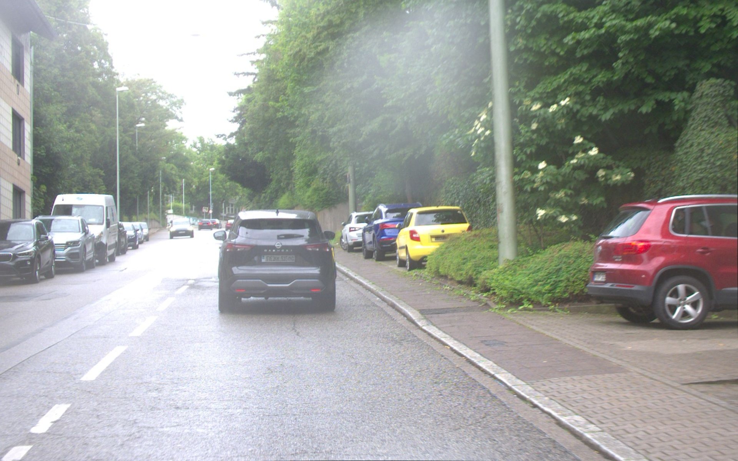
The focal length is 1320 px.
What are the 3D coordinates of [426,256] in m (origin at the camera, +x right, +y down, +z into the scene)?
(1.40, 0.70, 30.63)

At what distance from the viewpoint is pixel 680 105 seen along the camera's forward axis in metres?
20.2

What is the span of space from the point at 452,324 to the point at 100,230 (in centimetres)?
2397

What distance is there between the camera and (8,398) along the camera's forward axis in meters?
11.2

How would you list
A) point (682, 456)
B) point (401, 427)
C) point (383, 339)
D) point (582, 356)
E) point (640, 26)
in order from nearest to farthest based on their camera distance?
point (682, 456) < point (401, 427) < point (582, 356) < point (383, 339) < point (640, 26)

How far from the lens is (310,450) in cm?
880

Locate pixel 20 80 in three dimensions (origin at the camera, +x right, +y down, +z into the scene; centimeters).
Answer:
(-1208, -507, 4604)

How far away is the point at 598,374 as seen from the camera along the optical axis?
40.2 feet

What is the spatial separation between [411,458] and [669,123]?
13.7m

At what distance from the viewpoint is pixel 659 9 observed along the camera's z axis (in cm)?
2136

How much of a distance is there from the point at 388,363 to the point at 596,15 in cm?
1027

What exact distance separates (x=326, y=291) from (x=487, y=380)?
719 centimetres

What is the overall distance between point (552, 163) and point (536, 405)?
11.3 m

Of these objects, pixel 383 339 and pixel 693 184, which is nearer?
pixel 383 339

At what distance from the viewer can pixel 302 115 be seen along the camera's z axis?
76212 mm

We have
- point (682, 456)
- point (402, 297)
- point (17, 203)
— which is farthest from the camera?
point (17, 203)

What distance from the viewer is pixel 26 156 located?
47.0 metres

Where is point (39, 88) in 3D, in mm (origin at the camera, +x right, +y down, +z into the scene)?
(-12305, -5103, 49456)

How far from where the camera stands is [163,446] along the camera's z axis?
9.01 meters

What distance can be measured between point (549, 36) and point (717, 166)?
3.61 meters

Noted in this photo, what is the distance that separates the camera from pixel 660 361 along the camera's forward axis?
13.3m

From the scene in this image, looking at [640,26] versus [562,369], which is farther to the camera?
[640,26]

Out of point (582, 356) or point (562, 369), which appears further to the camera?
point (582, 356)
